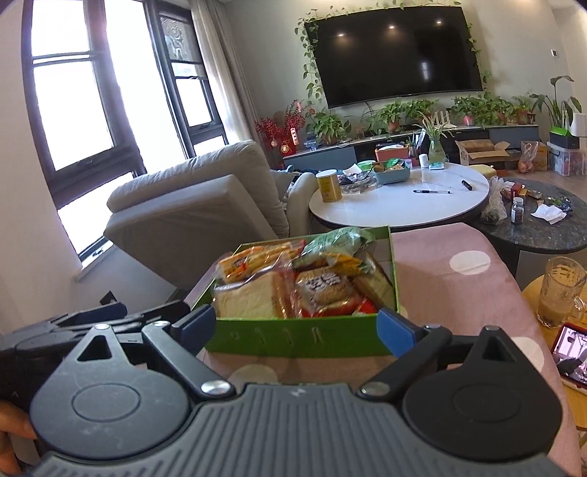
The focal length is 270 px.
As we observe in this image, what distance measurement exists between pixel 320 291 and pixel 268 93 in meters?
2.62

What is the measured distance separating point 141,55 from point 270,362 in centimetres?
214.8

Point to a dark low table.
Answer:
(542, 224)

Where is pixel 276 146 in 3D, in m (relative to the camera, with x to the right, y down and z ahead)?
(-0.186, -0.938, 2.495)

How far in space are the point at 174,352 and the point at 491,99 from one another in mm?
3014

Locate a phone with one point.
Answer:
[572,354]

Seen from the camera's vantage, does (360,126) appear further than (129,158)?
Yes

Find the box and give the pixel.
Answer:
(297, 339)

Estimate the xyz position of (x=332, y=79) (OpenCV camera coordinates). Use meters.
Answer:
(0.339, -1.550, 2.225)

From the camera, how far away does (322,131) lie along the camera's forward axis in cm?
234.3

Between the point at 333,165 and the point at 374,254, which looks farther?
the point at 333,165

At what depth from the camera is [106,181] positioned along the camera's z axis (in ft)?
3.78

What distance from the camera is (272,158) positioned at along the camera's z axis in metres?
2.56

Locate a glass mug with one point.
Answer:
(560,297)

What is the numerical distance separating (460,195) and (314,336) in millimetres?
817

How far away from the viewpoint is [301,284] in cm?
33.2

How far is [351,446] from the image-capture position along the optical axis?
0.04 meters

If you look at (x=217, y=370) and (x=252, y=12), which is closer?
(x=217, y=370)

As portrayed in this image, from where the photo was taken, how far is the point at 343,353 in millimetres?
301

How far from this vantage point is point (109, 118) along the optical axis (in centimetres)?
116.3

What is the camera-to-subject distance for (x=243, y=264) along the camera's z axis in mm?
363

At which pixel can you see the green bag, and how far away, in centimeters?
(338,240), 38.7 centimeters

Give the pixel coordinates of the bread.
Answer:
(250, 302)
